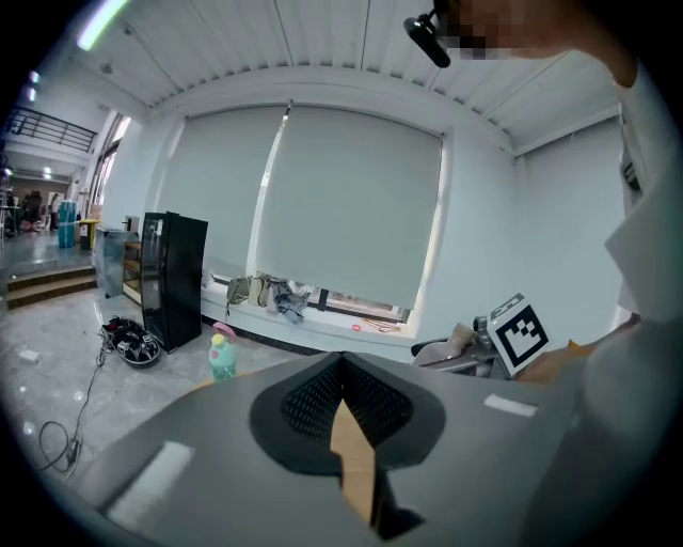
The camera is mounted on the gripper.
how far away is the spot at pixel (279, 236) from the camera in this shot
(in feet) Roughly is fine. About 5 feet.
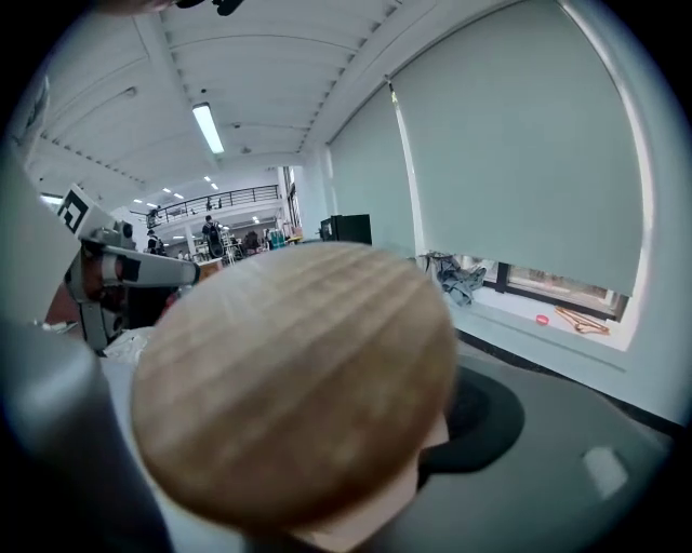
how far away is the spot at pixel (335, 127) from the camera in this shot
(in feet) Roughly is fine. About 7 feet.
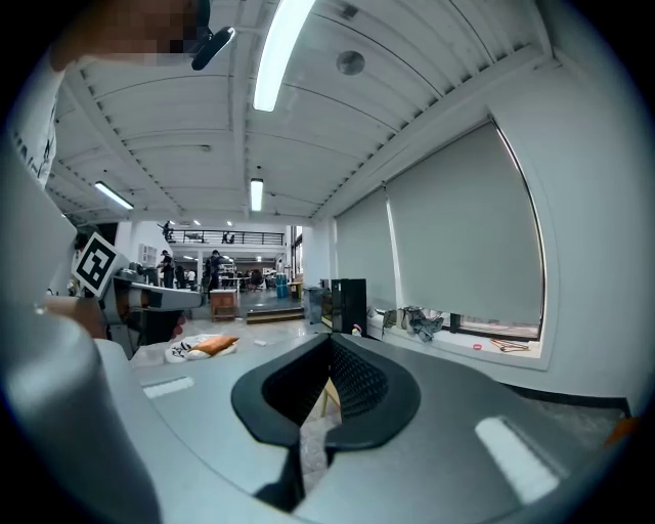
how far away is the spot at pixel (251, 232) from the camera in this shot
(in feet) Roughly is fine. About 21 feet.
